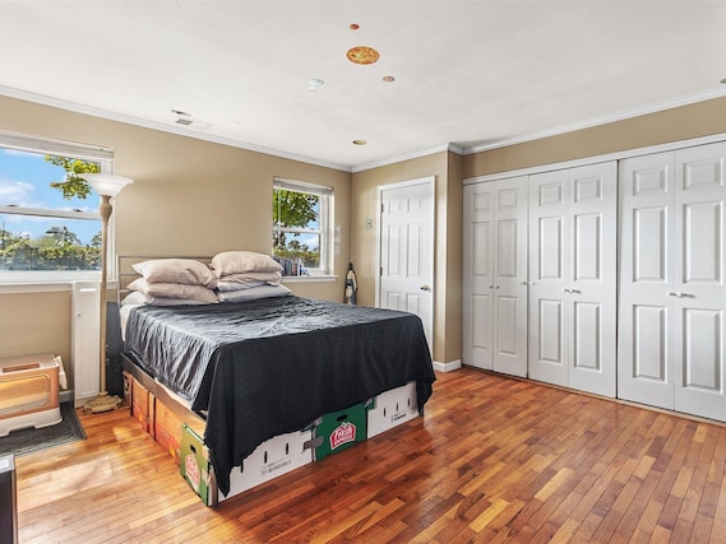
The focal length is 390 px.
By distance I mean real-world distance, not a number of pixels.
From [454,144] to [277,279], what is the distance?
7.79ft

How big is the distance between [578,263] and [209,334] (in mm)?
3150

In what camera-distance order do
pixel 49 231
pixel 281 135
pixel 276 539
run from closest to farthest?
pixel 276 539 < pixel 49 231 < pixel 281 135

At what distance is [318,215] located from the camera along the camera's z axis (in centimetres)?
508

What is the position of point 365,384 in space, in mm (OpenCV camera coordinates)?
(17, 709, 2451)

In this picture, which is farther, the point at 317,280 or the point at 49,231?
the point at 317,280

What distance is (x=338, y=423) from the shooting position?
2.39 meters

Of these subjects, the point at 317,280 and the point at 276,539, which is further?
the point at 317,280

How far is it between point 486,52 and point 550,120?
1442 mm

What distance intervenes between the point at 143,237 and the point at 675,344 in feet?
15.0

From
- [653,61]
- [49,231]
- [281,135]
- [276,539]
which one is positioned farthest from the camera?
[281,135]

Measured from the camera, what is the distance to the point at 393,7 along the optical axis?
6.29ft

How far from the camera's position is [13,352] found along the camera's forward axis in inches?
118

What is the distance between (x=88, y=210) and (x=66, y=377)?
4.57 ft

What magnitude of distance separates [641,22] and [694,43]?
489 millimetres

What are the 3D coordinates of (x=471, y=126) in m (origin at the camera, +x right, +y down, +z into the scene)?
(1.02, -1.37, 3.63)

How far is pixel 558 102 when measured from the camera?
3052 millimetres

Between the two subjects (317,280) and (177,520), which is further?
(317,280)

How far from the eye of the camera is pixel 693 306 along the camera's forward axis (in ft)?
9.51

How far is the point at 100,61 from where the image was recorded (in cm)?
252

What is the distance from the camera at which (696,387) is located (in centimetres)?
290

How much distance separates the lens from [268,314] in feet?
9.77

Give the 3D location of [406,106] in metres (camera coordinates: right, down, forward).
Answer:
(0.36, -1.35, 3.16)
